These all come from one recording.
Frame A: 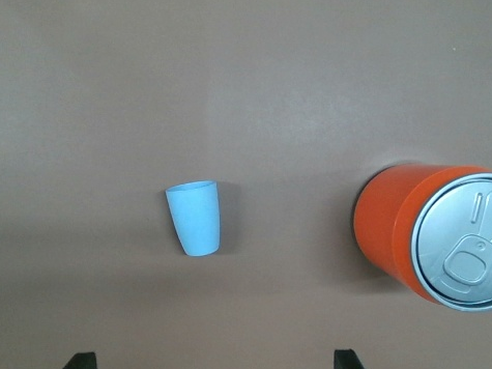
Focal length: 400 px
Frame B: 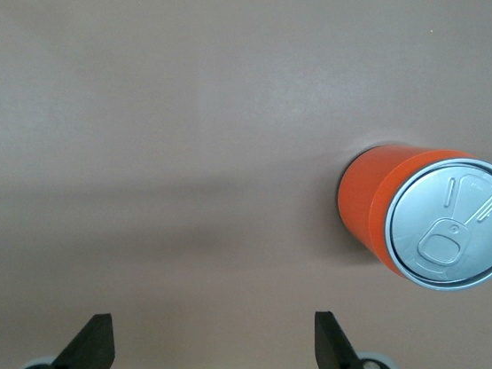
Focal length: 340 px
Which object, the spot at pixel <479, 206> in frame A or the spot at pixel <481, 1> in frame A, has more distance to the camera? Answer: the spot at pixel <481, 1> in frame A
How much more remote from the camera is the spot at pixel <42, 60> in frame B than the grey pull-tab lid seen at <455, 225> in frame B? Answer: 6.7 inches
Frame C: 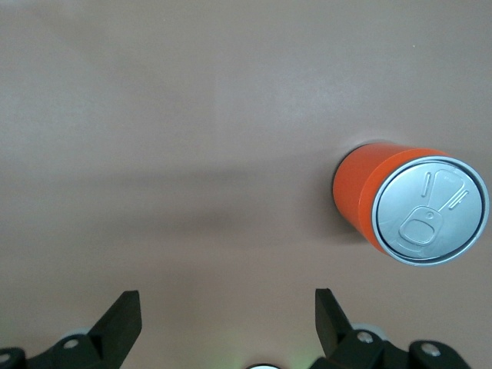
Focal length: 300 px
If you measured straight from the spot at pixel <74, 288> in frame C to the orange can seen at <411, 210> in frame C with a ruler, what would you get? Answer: 29.1 inches
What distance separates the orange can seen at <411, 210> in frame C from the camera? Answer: 16.9 inches
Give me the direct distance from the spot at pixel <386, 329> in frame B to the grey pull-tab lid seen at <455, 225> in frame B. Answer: 13.0 inches
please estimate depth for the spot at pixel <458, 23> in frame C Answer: 21.7 inches
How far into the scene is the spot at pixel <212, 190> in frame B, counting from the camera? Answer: 24.4 inches
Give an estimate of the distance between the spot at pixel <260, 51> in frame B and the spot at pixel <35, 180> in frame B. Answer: 18.5 inches
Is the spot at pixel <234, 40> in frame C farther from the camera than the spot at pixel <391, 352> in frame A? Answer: nope
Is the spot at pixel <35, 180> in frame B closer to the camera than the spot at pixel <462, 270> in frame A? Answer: nope
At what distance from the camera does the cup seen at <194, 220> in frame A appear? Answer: 23.4 inches
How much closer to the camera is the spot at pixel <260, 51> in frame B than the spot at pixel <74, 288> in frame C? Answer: 4.9 inches
